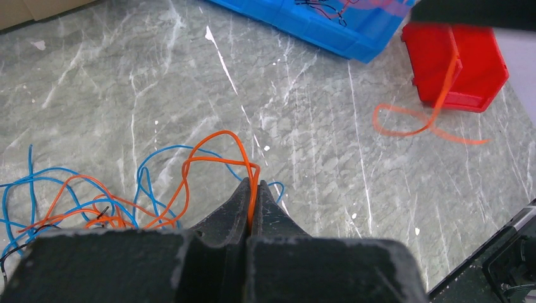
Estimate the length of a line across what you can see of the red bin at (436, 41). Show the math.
True size ≈ 15.5 cm
Edges: (412, 65), (507, 70)
Apparent size = sqrt((507 - 412)^2 + (70 - 65)^2) = 95 px
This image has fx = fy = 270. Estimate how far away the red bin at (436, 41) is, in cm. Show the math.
Distance = focal length * true size / apparent size = 270 * 15.5 / 95 = 44.1 cm
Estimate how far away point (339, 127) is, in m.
0.380
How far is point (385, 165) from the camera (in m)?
0.392
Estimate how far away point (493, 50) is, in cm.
46.2
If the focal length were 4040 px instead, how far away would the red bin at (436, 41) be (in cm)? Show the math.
Distance = focal length * true size / apparent size = 4040 * 15.5 / 95 = 659.2 cm
